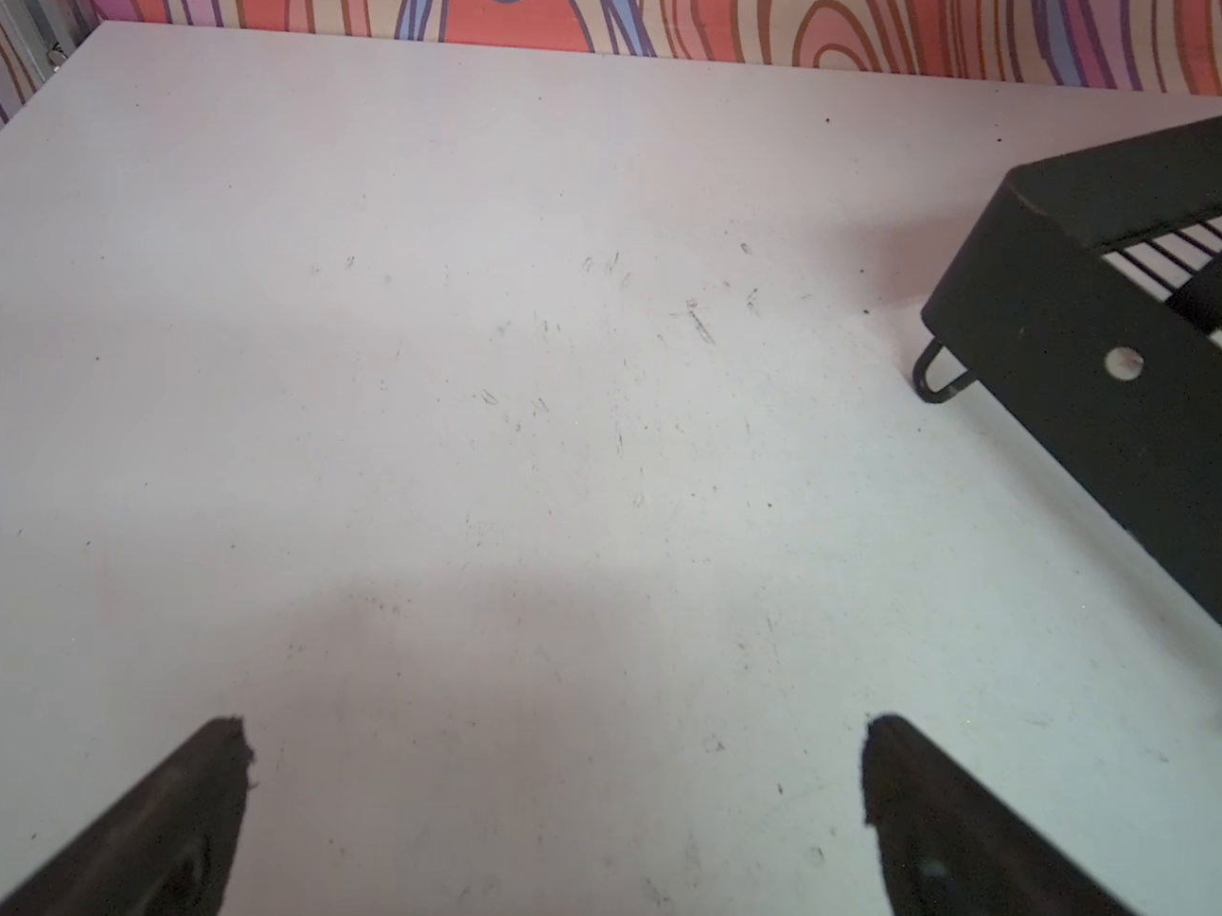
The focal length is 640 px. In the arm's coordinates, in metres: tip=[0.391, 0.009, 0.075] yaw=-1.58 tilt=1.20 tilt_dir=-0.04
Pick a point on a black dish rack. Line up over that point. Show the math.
Black dish rack: at (1195, 298)
Where the gripper would land: (527, 846)
Gap right in the image ≈ 0.154 m
Gap up in the image ≈ 0.091 m
Image right, in the arm's axes = (cos(yaw), sin(yaw)) = (cos(-1.58), sin(-1.58)) = (-0.009, -1.000)
Image up, in the arm's axes = (-sin(yaw), cos(yaw)) = (1.000, -0.009)
Move = gap right × image right + gap up × image up = 0.154 × (-0.009, -1.000) + 0.091 × (1.000, -0.009) = (0.090, -0.155) m
Goal = tip + move = (0.391, 0.009) + (0.090, -0.155) = (0.481, -0.146) m
Distance to move = √(0.090² + (-0.155)²) = 0.179 m
Lined up before moving (within 0.02 m)? 0.179 ≥ 0.02, so no
